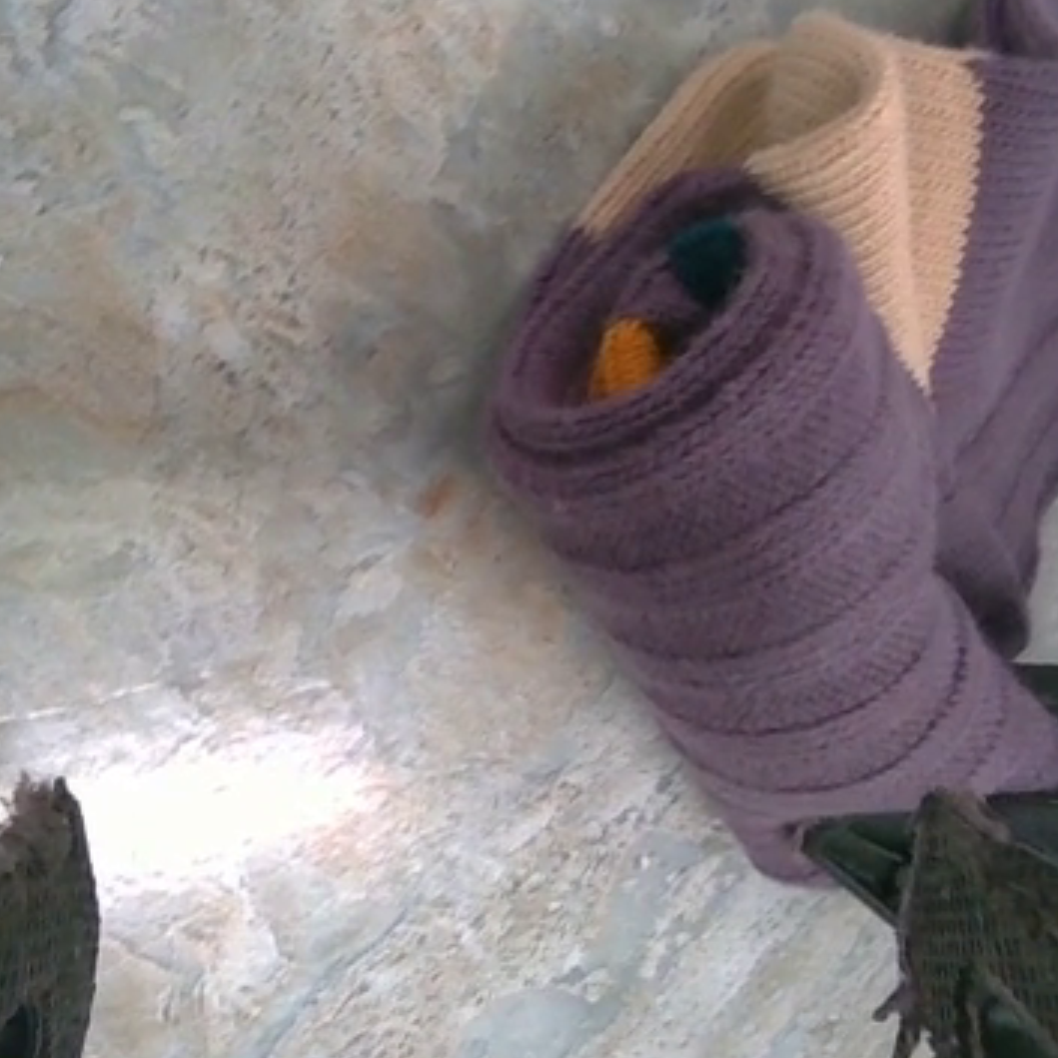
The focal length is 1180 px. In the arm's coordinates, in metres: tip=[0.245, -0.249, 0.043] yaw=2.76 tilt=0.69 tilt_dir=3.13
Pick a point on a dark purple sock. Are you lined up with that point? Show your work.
Dark purple sock: pixel (822, 490)
Spot straight below the gripper: (289, 706)
Offset right in the picture ≈ 0.038 m
Offset up in the picture ≈ 0.025 m
Picture right, in the arm's axes = (cos(yaw), sin(yaw)) = (cos(2.76), sin(2.76)) = (-0.928, 0.372)
Picture up, in the arm's axes = (-sin(yaw), cos(yaw)) = (-0.372, -0.928)
Move = offset right × picture right + offset up × picture up = 0.038 × (-0.928, 0.372) + 0.025 × (-0.372, -0.928) = (-0.045, -0.009) m
Goal = tip + move = (0.245, -0.249) + (-0.045, -0.009) = (0.200, -0.258) m
Length of the move = √((-0.045)² + (-0.009)²) = 0.046 m
Lined up (within 0.02 m)? 0.046 ≥ 0.02, so no
